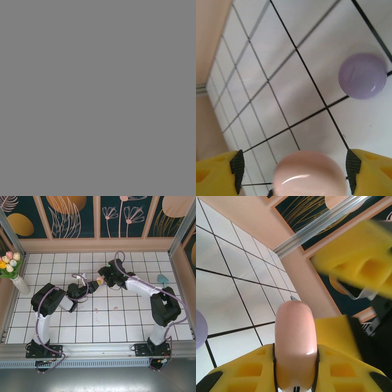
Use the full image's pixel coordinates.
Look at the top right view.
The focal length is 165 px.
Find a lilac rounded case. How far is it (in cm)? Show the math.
Location: (362, 75)
Edge pixels: (338, 76), (387, 76)
Size in pixels = 387 - 338 = 49 px
Actual size ~ 4.9 cm
Distance = focal length * actual size / size in pixels = 165 * 4.9 / 49 = 16.5 cm
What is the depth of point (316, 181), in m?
0.10
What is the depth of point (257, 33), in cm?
31.5
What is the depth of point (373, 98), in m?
0.18
